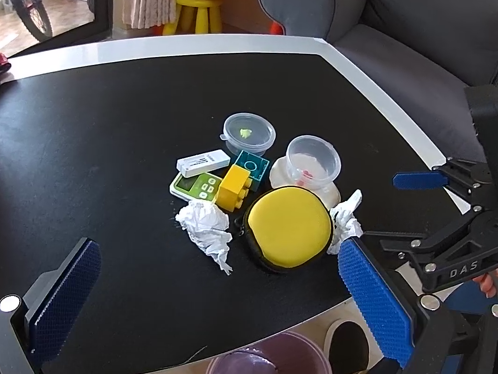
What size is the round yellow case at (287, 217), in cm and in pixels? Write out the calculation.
Actual size ≈ 6.8 cm
Opposite edges: (273, 190), (309, 260)
Size in pixels = √((309 − 273)² + (260 − 190)²) = 79 px
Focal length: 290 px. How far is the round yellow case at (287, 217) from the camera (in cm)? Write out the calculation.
Distance = focal length × actual size / size in pixels = 290 × 6.8 / 79 = 25.0 cm
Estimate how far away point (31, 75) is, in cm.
39.3
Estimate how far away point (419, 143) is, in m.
0.41
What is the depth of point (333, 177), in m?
0.27
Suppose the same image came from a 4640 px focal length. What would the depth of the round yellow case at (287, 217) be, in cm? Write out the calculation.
Distance = focal length × actual size / size in pixels = 4640 × 6.8 / 79 = 399.4 cm
